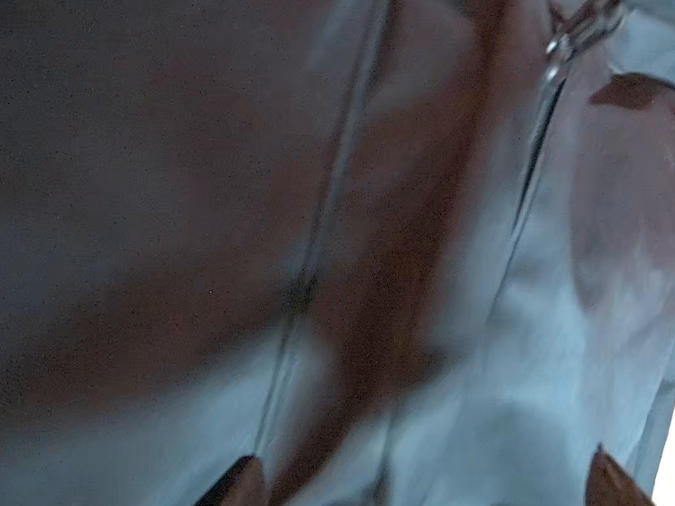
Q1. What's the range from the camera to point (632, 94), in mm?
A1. Estimated at 147 millimeters.

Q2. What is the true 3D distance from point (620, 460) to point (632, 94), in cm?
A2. ~14 centimeters

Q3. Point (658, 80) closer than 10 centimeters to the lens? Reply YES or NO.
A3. NO

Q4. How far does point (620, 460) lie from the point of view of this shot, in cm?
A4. Looks like 15 centimeters.

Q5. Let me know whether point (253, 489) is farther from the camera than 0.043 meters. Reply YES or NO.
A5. YES

